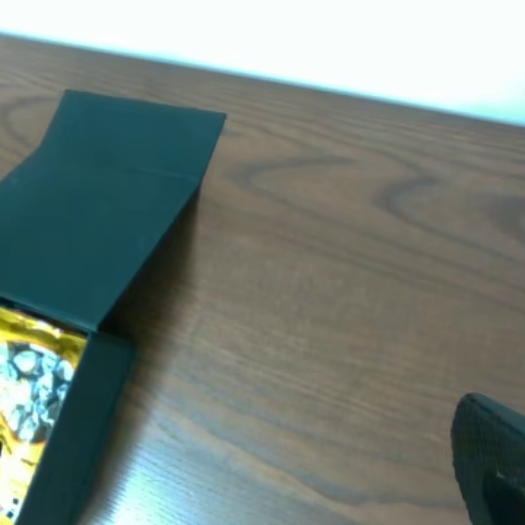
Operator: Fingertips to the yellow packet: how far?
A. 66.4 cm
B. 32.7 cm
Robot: B.
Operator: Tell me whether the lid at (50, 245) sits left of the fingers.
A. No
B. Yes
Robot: B.
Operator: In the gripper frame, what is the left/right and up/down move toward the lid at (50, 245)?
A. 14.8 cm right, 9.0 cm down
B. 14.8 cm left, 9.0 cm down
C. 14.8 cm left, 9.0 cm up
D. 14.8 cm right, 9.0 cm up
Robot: B.
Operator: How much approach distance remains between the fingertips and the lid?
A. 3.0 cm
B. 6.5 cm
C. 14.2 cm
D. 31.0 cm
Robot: D.
